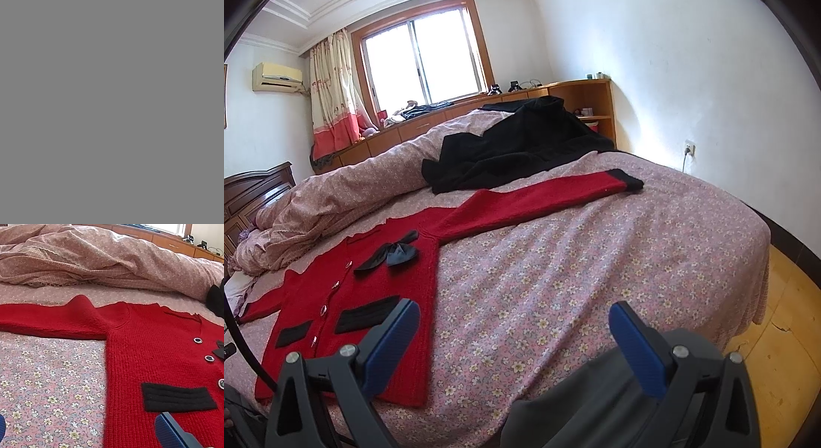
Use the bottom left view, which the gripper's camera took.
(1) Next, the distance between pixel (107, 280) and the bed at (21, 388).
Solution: roughly 478 mm
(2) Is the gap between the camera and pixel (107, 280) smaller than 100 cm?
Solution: Yes
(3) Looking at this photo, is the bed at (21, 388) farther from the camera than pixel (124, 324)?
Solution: No
